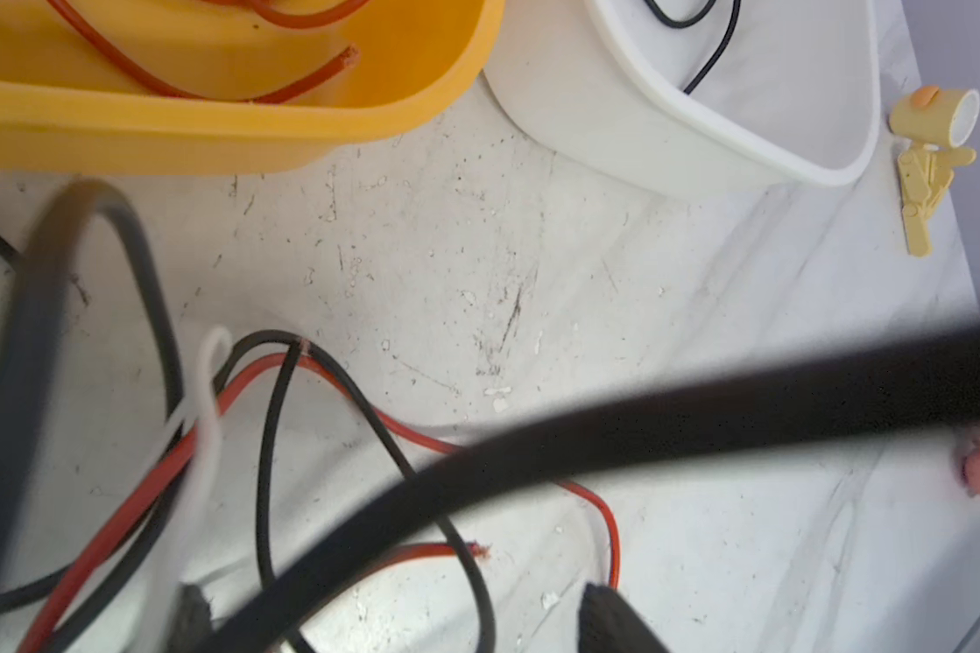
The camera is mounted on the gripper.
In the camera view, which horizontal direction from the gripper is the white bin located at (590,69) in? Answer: right
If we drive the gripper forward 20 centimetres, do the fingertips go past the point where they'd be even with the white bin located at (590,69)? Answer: Yes.
